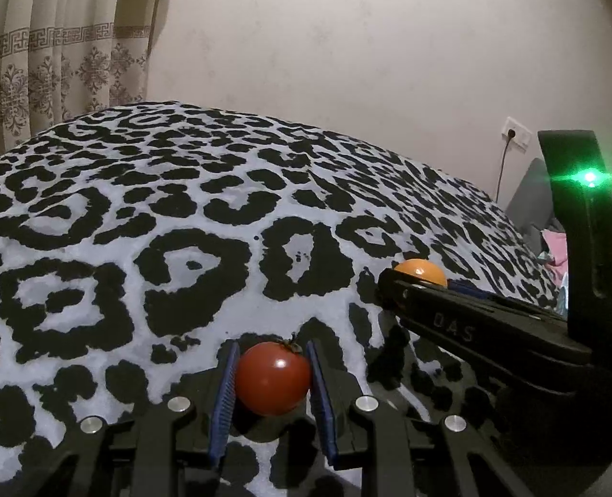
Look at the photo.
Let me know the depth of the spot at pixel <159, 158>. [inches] Roughly 9.9 inches.
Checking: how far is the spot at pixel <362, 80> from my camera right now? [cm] Close to 95.2 centimetres.
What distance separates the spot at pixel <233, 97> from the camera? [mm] Depth: 990 millimetres.
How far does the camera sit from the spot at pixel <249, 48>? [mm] 879 millimetres from the camera.
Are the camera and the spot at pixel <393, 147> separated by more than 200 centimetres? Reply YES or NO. NO
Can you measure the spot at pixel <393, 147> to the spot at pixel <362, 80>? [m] Roughly 0.295 metres in a straight line.
